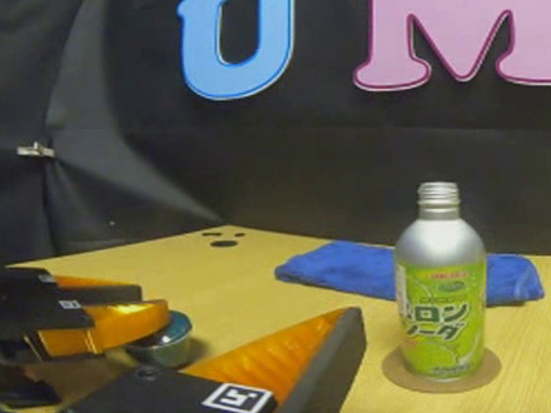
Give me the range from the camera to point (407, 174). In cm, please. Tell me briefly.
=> The depth of point (407, 174) is 58.7 centimeters.
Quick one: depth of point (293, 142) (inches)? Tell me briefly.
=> The camera sees point (293, 142) at a depth of 27.1 inches.
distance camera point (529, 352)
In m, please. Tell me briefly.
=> The camera is separated from point (529, 352) by 0.286 meters.
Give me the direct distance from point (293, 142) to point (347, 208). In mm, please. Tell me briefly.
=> The distance from point (293, 142) to point (347, 208) is 160 millimeters.
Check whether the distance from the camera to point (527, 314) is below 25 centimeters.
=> no
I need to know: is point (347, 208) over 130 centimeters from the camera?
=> no
